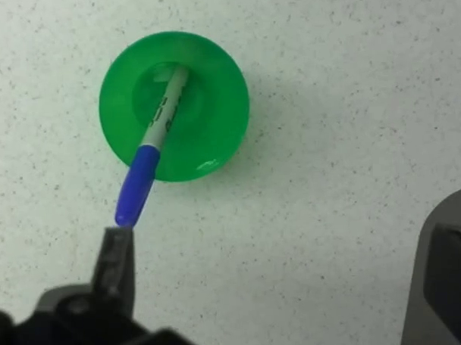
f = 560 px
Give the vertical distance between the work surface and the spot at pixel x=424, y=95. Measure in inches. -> ~0.0in.
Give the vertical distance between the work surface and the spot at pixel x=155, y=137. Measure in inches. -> ~2.9in.
